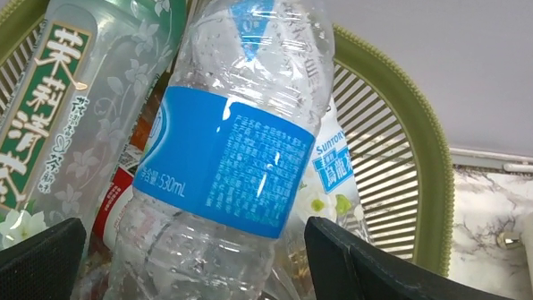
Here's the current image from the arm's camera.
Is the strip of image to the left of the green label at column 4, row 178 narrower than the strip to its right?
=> yes
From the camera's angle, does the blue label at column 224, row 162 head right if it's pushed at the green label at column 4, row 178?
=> no
